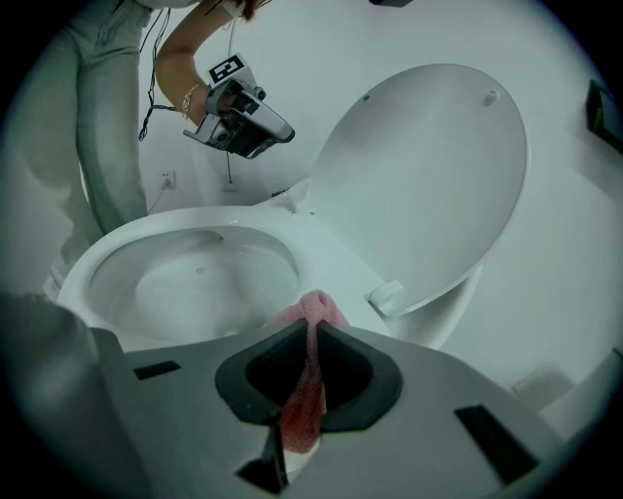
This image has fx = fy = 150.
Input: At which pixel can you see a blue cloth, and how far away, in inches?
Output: Blue cloth not visible.
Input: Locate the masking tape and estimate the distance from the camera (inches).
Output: Not in view.
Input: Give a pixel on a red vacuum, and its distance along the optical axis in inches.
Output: Not visible.
Input: Locate the cloth and estimate the distance from the camera (inches).
Output: column 309, row 317, 4 inches
Input: Distance of the seat at column 331, row 261 from the lens? Report lengths in inches. Round it. Leave out the unit.
Output: 8
